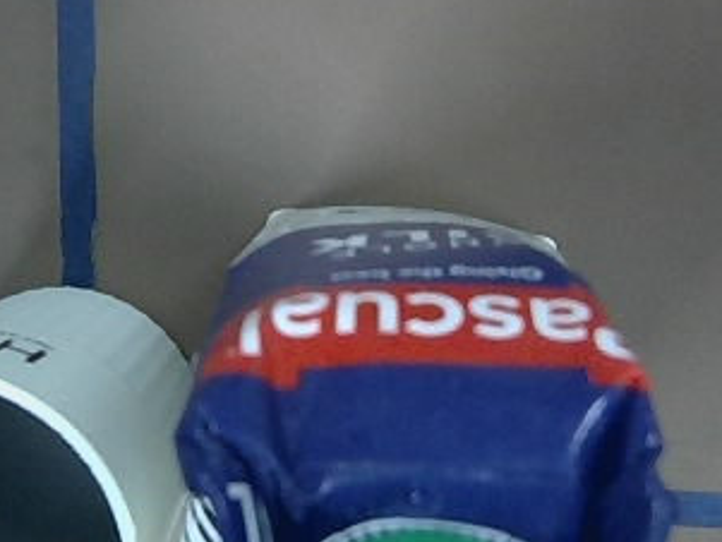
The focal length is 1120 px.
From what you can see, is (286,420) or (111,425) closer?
(286,420)

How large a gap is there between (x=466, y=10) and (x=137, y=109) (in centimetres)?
8.8

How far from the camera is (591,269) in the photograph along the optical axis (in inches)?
11.58

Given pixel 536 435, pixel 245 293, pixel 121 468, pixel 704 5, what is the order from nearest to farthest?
pixel 536 435 → pixel 245 293 → pixel 121 468 → pixel 704 5

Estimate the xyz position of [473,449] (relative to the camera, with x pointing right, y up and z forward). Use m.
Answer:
(0.012, -0.019, 0.119)

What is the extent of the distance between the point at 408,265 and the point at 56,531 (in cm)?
20.3

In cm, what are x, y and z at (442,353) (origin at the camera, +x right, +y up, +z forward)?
(0.9, -0.9, 12.7)

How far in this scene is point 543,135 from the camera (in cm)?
28.9

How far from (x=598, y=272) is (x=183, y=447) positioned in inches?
7.54

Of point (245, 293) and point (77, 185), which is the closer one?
point (245, 293)

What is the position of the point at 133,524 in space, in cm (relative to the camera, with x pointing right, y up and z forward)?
(-4.4, -4.9, 21.3)

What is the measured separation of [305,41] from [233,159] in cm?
3.5

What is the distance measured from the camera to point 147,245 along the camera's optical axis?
0.297 m

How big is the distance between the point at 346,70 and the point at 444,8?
0.029m

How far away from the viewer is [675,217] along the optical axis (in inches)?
11.47

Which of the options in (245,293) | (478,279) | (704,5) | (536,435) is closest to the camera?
(536,435)

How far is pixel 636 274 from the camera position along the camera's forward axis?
0.294 m

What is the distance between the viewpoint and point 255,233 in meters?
0.295

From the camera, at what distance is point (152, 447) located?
24.0 centimetres

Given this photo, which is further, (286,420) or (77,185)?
(77,185)

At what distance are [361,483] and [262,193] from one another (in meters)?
0.183

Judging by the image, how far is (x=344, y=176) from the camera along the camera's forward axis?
0.292 meters

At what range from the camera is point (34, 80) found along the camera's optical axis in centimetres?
29.0
